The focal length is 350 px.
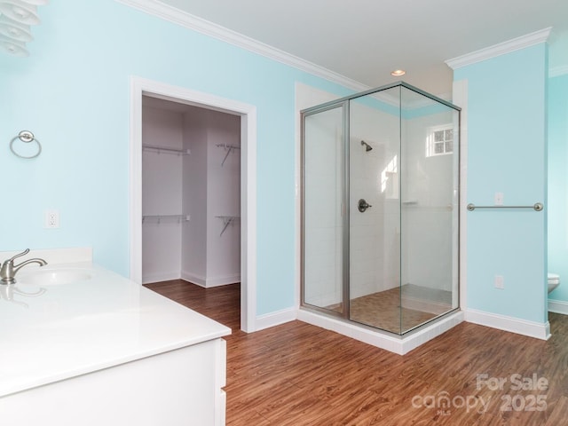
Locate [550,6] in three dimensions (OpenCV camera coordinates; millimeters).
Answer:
(1921, -1486, 2508)

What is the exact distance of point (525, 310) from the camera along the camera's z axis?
119 inches

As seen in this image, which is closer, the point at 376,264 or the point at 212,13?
the point at 212,13

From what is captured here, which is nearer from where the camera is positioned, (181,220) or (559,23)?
(559,23)

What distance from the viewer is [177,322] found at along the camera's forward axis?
3.43 ft

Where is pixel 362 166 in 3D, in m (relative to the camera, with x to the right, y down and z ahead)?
(0.75, -0.44, 3.30)

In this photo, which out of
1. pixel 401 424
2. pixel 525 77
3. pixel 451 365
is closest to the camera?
pixel 401 424

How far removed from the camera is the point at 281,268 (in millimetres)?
3346

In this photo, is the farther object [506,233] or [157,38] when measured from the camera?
[506,233]

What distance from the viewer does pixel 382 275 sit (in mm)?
3463

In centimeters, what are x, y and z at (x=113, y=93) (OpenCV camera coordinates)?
(-113, -79, 231)

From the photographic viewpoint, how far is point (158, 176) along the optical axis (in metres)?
5.06

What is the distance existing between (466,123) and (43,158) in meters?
3.51

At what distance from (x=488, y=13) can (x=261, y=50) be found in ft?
5.96

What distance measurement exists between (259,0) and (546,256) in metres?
3.09

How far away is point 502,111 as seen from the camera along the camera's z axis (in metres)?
3.16

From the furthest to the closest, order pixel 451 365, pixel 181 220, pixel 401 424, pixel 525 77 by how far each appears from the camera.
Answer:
1. pixel 181 220
2. pixel 525 77
3. pixel 451 365
4. pixel 401 424

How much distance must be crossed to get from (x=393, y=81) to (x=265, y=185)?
208 cm

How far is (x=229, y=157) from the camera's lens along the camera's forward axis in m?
5.08

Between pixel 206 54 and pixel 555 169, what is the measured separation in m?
3.72

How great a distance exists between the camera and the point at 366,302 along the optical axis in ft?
10.7

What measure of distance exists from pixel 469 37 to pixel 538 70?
0.65m

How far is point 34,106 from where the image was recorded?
79.0 inches
